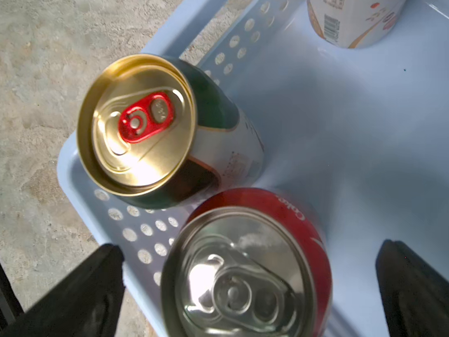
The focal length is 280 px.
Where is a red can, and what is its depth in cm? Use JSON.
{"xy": [246, 283], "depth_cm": 9.4}
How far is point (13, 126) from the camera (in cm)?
28.6
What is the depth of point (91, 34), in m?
0.28
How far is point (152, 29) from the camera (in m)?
0.27
